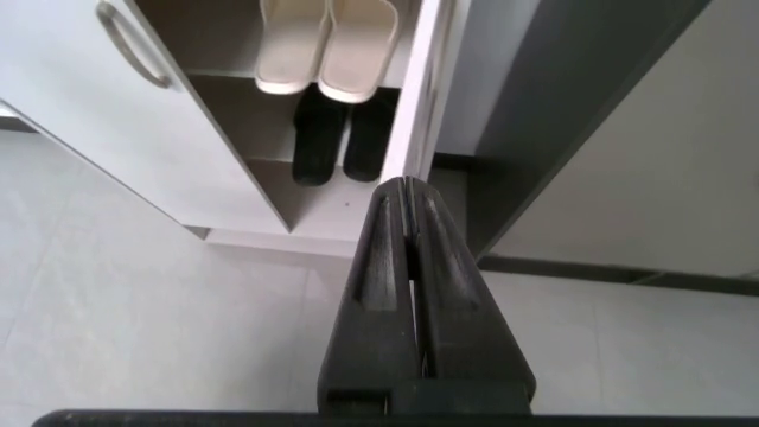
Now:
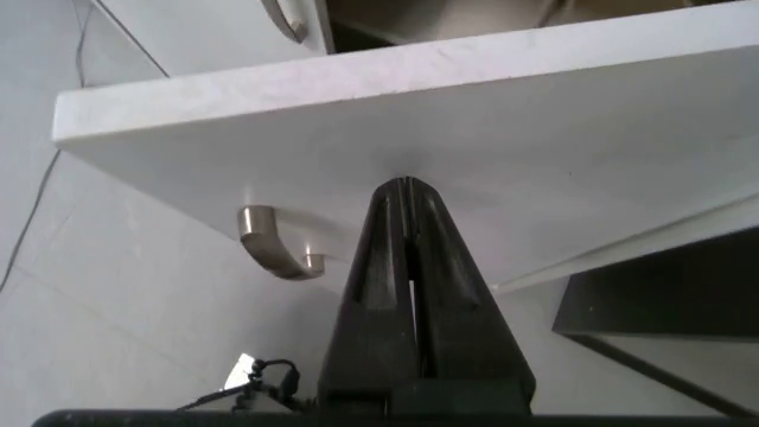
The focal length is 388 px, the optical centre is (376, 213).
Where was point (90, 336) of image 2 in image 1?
out of view
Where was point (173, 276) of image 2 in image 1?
[131, 345]
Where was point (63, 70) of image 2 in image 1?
out of view
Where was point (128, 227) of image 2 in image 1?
[75, 315]
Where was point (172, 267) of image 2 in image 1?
[128, 336]
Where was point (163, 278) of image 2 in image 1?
[121, 349]
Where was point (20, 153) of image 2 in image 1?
out of view
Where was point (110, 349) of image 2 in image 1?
out of view
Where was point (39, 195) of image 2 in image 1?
out of view
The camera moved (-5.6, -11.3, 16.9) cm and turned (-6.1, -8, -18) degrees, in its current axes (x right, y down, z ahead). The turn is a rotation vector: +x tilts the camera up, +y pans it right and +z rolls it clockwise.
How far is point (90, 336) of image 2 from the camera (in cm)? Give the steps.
Match in image 1: out of view, so can't triangulate
Depth ≈ 93.7 cm
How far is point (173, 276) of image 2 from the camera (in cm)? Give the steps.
Match in image 1: (131, 345)
Lens distortion: small
Corrected for the turn = (131, 345) rotated by (6.1, 8, 18) degrees = (185, 227)
Parallax in y = 227 - 276 = -49 px
Pixels from centre = 227 - 213 = 14 px
Depth = (focal length * move down - pixels from centre * move ahead) / parallax = (388 * (-11.3) - 14 * 16.9) / (-49) = (-4384.4 - 236.6) / (-49) = -4621 / (-49) = 94.3 cm
